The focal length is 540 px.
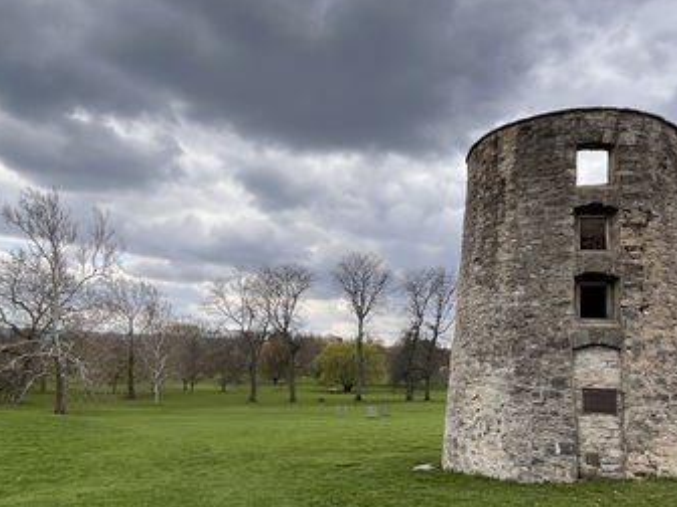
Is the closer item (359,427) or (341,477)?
(341,477)

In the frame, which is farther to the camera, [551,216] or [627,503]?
[551,216]

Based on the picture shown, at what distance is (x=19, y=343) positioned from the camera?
1196 inches

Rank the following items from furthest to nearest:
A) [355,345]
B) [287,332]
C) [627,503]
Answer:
1. [355,345]
2. [287,332]
3. [627,503]

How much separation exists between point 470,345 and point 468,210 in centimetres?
376

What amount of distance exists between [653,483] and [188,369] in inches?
2087

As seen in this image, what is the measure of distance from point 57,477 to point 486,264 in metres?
11.8

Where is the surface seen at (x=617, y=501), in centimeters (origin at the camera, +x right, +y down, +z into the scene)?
(548, 488, 980)

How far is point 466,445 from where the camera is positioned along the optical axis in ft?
43.5

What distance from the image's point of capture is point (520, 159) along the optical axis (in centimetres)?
1309

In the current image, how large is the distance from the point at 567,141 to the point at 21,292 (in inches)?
1196

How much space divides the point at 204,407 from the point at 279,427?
16745 mm

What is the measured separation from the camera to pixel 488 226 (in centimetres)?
1352

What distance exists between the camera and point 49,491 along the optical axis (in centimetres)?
1217

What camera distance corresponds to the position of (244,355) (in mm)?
58461

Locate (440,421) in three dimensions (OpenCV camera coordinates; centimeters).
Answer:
(581, 938, 2917)

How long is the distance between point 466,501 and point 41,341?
2781 cm

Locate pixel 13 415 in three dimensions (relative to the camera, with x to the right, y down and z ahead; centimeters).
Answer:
(-1452, 748, 2665)

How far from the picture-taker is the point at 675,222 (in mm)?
12162

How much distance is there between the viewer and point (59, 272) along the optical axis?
31.9 metres

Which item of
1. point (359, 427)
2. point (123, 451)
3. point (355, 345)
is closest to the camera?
point (123, 451)

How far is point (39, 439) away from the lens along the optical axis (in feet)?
66.8

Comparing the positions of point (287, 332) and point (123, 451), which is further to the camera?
point (287, 332)
